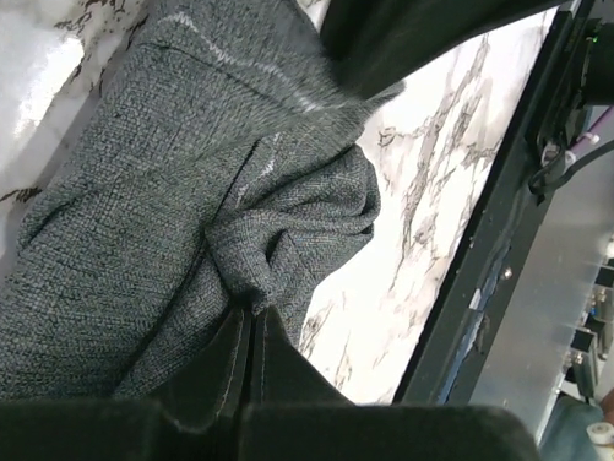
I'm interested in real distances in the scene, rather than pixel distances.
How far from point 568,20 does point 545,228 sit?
0.597 feet

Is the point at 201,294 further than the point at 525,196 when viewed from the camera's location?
No

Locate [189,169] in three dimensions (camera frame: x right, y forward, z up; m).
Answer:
(-0.029, 0.117, 0.015)

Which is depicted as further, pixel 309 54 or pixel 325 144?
pixel 325 144

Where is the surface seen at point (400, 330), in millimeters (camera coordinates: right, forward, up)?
(53, 274, -57)

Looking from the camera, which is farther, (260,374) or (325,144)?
(325,144)

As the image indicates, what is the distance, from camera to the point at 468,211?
312 millimetres

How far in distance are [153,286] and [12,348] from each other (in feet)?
0.115

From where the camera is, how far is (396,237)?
9.66 inches

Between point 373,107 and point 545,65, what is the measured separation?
10.95 inches

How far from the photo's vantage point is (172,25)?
0.347 ft

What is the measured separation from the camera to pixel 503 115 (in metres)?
0.322

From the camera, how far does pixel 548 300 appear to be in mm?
546

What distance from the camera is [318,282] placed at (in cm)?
15.2

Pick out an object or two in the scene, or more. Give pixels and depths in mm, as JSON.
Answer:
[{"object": "napkin", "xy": [167, 212], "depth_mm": 118}]

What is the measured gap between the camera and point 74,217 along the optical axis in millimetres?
102

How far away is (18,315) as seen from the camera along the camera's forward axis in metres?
0.098

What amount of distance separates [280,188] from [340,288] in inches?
3.32
